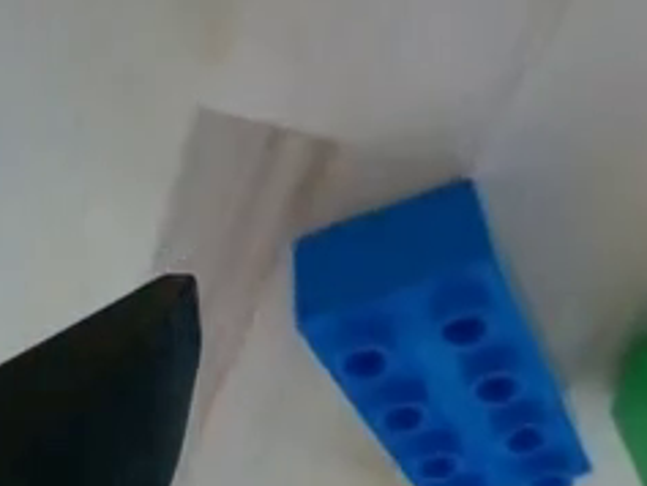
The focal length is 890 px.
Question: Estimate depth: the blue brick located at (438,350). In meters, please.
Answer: 0.140m

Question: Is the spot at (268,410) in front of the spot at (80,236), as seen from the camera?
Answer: no

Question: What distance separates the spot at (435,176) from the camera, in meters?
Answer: 0.143m

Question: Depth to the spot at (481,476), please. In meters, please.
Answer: 0.163m

